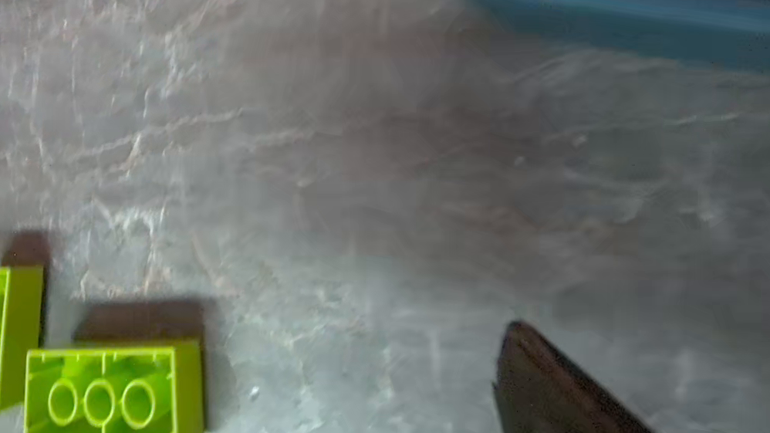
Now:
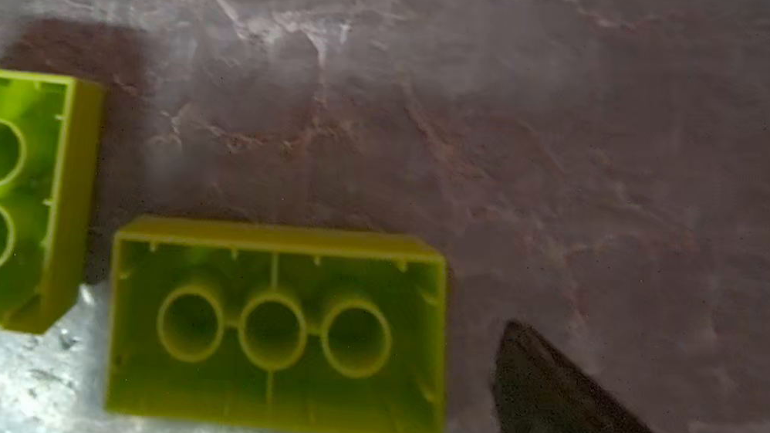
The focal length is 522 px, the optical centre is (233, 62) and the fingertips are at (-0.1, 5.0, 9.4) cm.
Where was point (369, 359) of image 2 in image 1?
[145, 416]
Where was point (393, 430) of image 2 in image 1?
out of view
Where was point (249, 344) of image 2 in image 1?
[89, 412]
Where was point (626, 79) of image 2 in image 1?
[318, 217]
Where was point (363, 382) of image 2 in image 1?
[141, 431]
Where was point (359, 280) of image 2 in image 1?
[137, 368]
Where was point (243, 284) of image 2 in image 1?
[87, 377]
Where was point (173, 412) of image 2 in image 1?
out of view
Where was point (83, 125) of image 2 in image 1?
[20, 295]
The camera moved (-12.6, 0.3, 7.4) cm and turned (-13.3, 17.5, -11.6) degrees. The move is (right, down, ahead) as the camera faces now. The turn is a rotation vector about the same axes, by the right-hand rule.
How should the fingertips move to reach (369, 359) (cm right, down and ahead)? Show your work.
In image 1: (145, 416)
Lens distortion: small
Without the rotation = (145, 416) rotated by (13.3, -17.5, 11.6) degrees = (-72, 251)
Shift in x = -72 - 369 = -441 px
Pixels from centre = -72 - 233 = -305 px
Depth = (focal length * move right - pixels from centre * move ahead) / shift = (522 * (-12.6) - (-305) * 7.4) / (-441) = (-6577.2 - (-2257)) / (-441) = -4320.2 / (-441) = 9.8 cm
Right of the camera ≈ 2.6 cm
Down from the camera ≈ 5.2 cm
From the fingertips = (right, down, depth) - fingertips = (2.6, 5.2, 9.8) - (-0.1, 5.0, 9.4) = (2.7, 0.2, 0.4) cm
Between the fingers? maybe
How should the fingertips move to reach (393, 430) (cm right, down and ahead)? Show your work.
In image 1: out of view, so can't triangulate
Depth by eye ≈ 9.7 cm
Right of the camera ≈ 3.0 cm
Down from the camera ≈ 6.4 cm
From the fingertips = (right, down, depth) - fingertips = (3.0, 6.4, 9.7) - (-0.1, 5.0, 9.4) = (3.1, 1.4, 0.3) cm
Between the fingers? maybe
